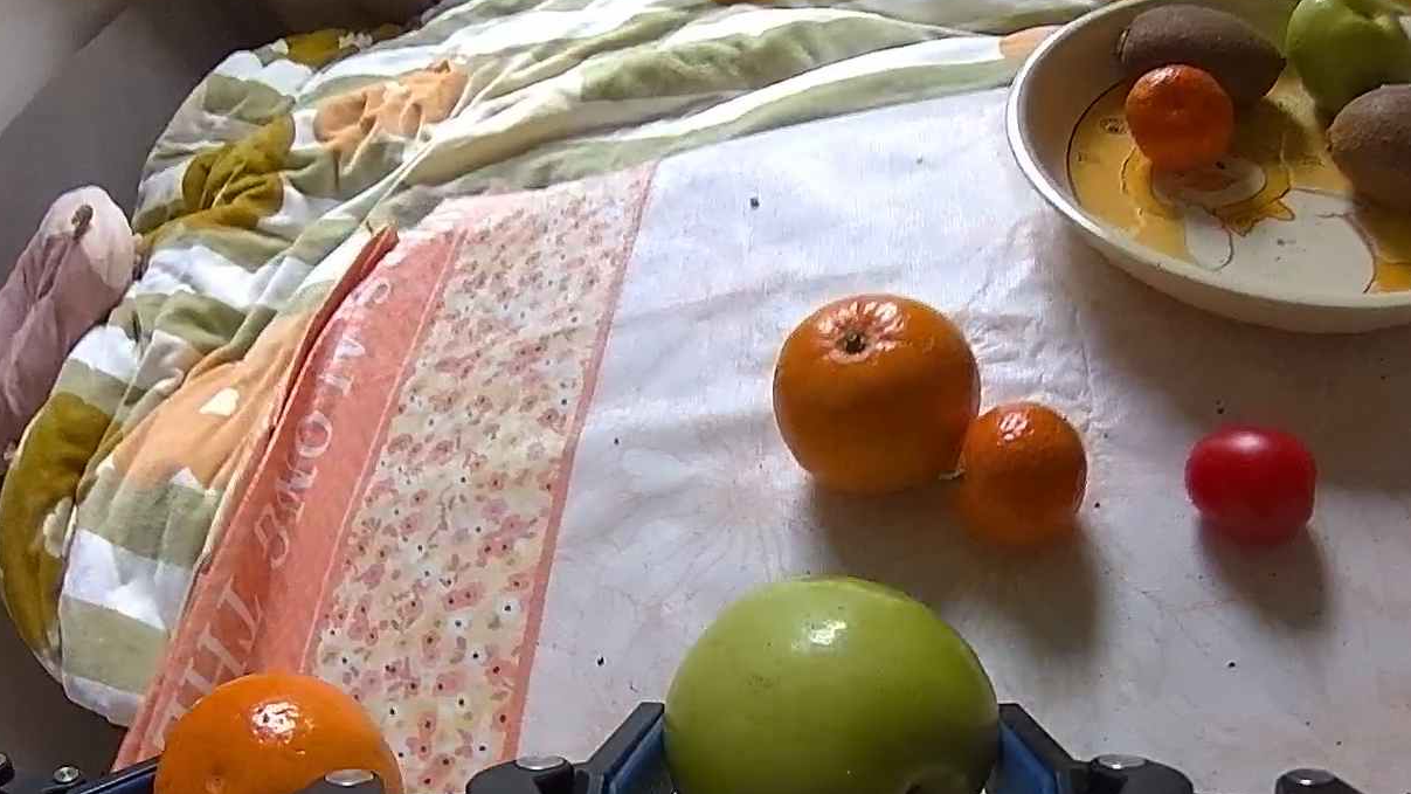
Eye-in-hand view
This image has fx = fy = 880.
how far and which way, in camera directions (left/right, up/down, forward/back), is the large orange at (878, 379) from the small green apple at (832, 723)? 1.4 cm to the right, 6.3 cm up, 11.8 cm forward
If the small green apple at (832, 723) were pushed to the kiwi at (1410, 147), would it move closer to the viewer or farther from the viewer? farther
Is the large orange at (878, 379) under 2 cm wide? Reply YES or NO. NO
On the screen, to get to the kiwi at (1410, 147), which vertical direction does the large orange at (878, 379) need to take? up
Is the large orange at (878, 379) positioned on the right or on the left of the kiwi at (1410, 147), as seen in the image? left
